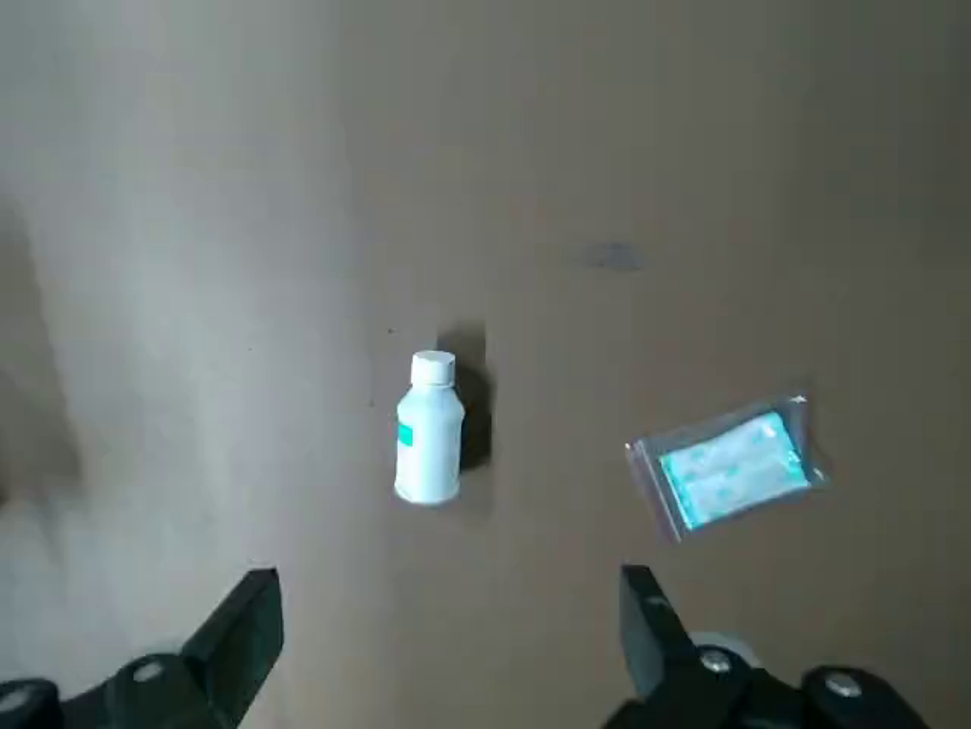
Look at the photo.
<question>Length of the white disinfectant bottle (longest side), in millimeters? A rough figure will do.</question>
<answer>100</answer>
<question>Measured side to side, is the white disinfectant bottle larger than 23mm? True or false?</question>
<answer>True.</answer>
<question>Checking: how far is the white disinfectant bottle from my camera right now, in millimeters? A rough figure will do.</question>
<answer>372</answer>
